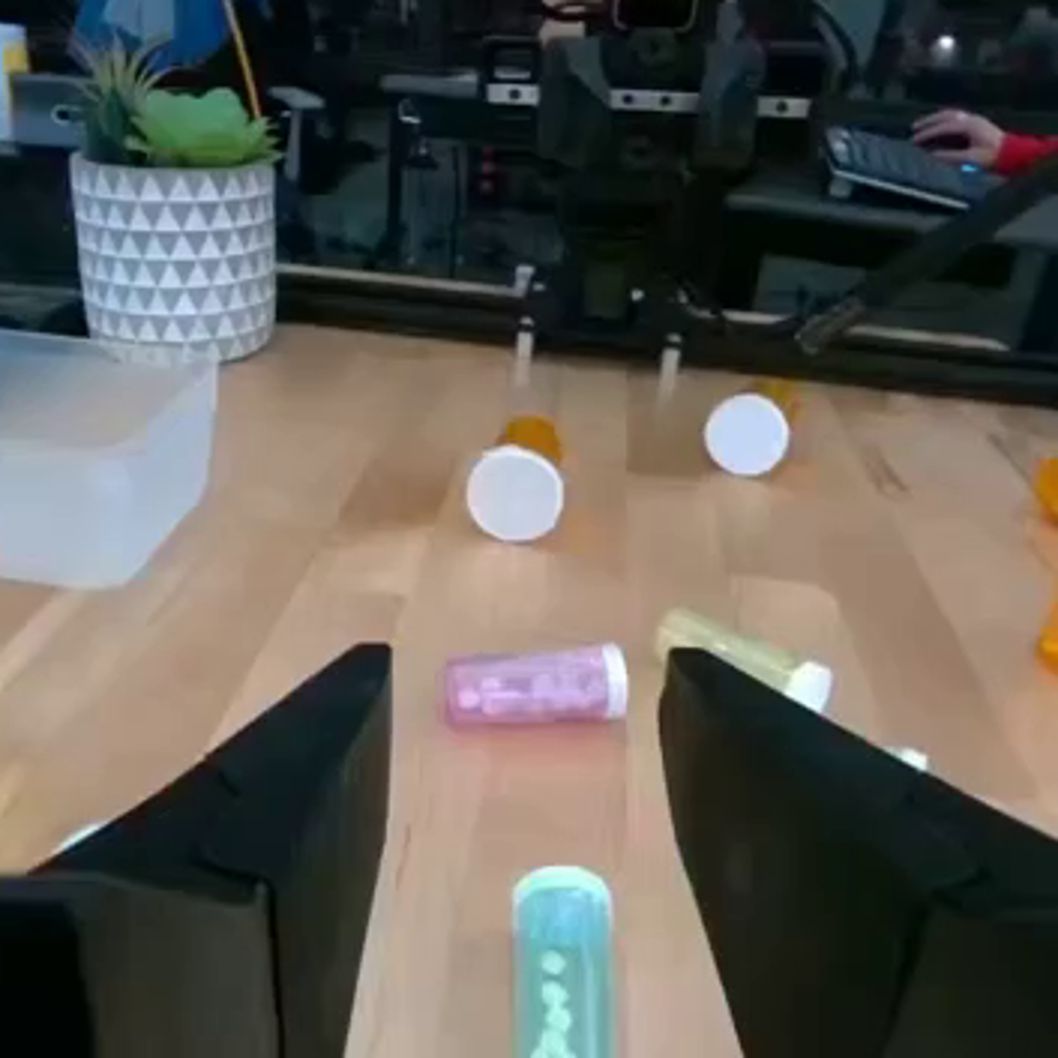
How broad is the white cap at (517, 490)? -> 4.3 centimetres
